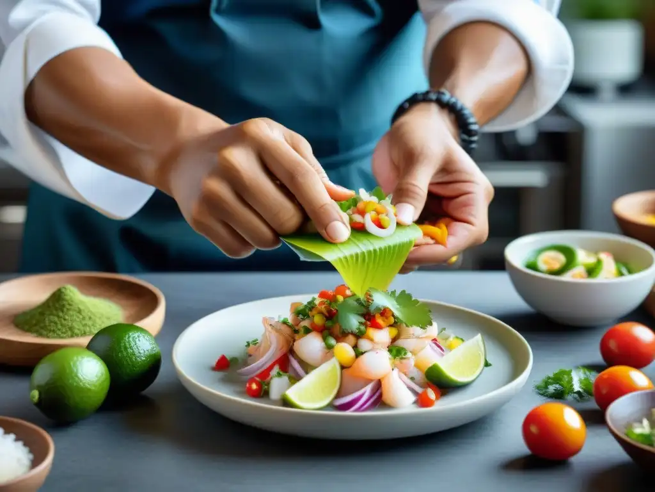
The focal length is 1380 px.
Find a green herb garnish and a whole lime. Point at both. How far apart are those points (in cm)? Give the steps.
Green herb garnish: pixel (568, 384), depth ≈ 101.8 cm
Whole lime: pixel (70, 384), depth ≈ 96.0 cm
Offset in the image plane ≈ 35.6 cm
Depth offset = 101.8 - 96.0 = 5.8 cm
Straight-line distance = √(offset in the image plane² + depth offset²) = √(35.6² + 5.8²) = 36.1 cm
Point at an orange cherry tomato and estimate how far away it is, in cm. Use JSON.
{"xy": [554, 432], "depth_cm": 91.4}
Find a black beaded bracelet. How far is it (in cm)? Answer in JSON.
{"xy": [452, 108], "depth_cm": 125.3}
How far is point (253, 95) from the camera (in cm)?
137.6
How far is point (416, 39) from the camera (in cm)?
145.5
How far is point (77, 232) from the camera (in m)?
1.449
